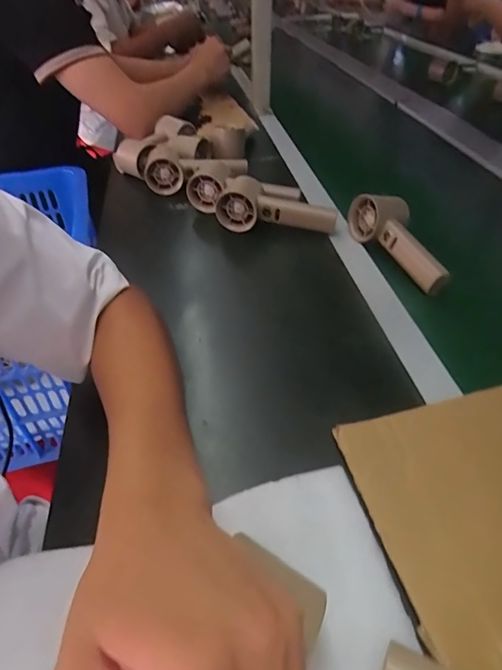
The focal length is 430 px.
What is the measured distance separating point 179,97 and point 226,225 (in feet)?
2.181

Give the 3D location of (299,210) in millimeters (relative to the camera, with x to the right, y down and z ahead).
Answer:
(64, -161, 554)

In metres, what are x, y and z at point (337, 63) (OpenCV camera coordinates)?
(0.280, -0.877, 1.379)

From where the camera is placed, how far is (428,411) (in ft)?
1.140

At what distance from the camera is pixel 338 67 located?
4.446 feet

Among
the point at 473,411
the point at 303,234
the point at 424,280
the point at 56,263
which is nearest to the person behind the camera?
the point at 56,263

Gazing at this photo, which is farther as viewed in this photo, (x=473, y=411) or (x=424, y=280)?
(x=424, y=280)

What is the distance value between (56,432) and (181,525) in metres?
0.531

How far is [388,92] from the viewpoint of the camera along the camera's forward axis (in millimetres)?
1062

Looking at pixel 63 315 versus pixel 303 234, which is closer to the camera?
pixel 63 315

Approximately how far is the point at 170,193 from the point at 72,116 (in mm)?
607

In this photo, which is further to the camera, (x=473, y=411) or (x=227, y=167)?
(x=227, y=167)

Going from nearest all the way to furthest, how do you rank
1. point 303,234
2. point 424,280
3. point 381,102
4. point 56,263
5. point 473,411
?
point 56,263 → point 473,411 → point 424,280 → point 303,234 → point 381,102

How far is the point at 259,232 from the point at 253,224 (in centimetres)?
1.3

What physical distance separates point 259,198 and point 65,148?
76.4 centimetres

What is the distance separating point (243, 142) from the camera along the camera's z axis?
28.50 inches

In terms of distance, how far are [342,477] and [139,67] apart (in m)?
1.144

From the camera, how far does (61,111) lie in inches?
41.48

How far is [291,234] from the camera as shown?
0.563 meters

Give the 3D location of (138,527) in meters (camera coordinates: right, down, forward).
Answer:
(-0.049, 0.083, 0.184)

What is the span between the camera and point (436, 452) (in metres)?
0.321

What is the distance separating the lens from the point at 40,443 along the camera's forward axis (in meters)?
0.652

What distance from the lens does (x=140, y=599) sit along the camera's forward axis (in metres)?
0.146
